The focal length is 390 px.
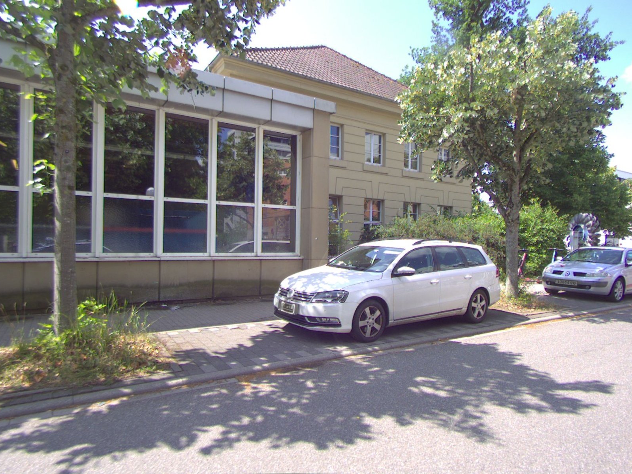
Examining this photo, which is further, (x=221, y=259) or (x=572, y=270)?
(x=572, y=270)

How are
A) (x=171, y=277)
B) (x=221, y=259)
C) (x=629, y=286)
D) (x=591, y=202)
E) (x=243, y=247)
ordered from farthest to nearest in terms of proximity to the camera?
(x=591, y=202) → (x=629, y=286) → (x=243, y=247) → (x=221, y=259) → (x=171, y=277)

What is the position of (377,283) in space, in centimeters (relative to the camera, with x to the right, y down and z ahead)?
(91, 67, 589)

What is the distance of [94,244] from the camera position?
7.40 meters

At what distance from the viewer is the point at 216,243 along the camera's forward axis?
32.8ft

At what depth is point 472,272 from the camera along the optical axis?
7346 millimetres

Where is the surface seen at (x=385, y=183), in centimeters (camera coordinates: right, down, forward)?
(341, -254, 1947)

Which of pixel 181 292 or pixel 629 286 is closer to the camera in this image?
pixel 181 292

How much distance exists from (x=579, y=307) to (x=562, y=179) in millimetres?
22300

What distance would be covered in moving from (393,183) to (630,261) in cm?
1047

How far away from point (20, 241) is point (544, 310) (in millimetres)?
10478

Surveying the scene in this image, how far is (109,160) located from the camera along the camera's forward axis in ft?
75.1

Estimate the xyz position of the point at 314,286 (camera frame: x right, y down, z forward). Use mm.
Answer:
(-32, 687, 5657)

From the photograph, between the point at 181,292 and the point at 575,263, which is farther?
the point at 575,263

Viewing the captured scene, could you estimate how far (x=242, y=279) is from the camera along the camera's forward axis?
9072 mm

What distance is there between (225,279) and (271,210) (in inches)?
136

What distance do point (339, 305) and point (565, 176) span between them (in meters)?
27.4

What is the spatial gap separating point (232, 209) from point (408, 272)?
5.60 metres

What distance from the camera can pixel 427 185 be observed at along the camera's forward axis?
21.2m

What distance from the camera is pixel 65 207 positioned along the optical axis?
4.27 m

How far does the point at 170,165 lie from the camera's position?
2195cm

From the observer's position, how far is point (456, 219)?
56.8 feet

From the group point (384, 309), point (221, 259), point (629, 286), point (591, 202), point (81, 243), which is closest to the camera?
point (384, 309)
